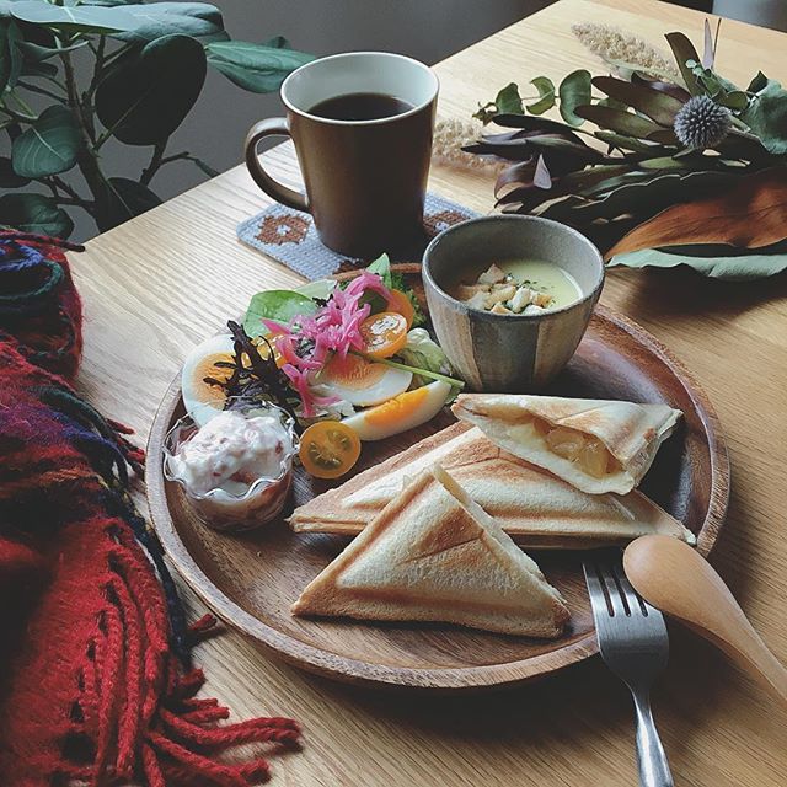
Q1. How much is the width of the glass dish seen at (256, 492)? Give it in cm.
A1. 5.8 cm

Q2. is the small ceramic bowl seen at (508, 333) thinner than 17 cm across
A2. yes

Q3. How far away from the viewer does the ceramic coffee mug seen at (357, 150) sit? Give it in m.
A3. 0.734 m

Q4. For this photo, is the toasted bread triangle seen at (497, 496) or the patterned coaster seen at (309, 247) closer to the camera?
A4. the toasted bread triangle

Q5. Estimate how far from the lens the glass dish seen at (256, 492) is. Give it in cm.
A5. 59.4 cm

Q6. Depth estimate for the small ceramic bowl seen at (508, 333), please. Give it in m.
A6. 0.630 m

